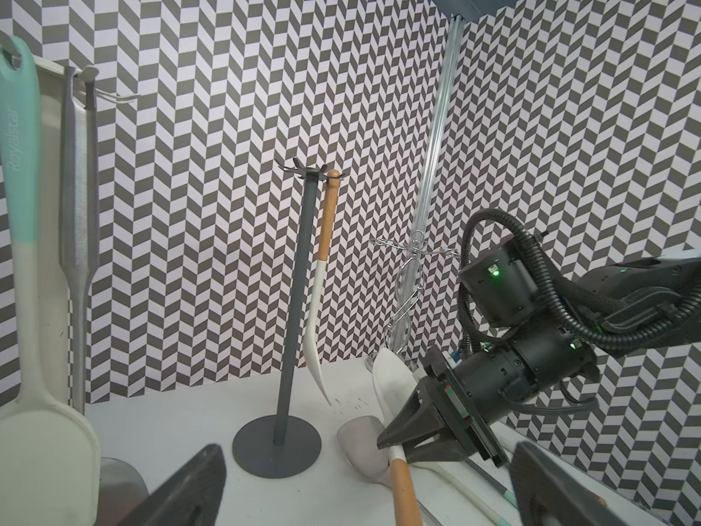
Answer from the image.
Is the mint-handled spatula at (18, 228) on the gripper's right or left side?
left
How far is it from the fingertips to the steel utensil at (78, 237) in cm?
24.8 centimeters
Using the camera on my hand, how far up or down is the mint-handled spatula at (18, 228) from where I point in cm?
3.1 centimeters up
